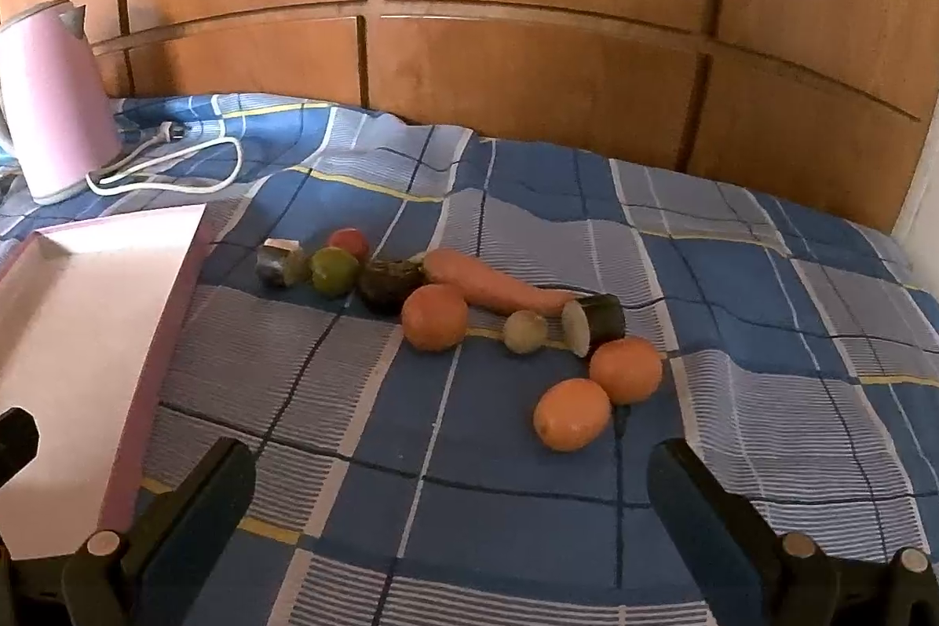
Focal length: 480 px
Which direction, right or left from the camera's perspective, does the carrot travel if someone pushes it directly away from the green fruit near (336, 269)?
Right

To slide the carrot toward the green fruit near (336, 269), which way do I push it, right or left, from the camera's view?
Left

